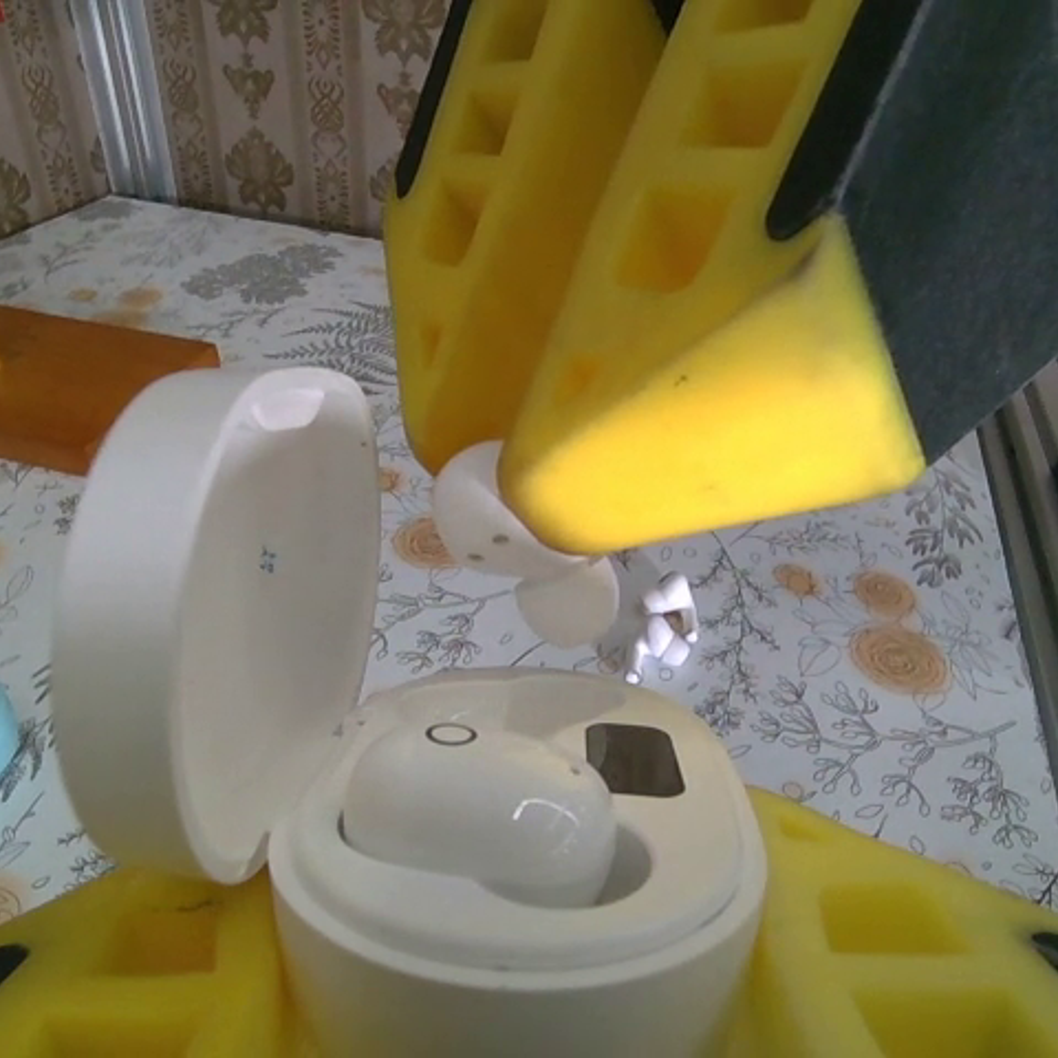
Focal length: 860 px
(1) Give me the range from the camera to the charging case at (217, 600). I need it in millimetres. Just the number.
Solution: 58
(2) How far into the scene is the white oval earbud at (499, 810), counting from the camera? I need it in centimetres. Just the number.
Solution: 6.1
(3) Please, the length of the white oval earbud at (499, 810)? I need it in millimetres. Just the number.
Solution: 20
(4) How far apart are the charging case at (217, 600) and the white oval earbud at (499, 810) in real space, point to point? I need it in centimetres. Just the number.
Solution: 2.4
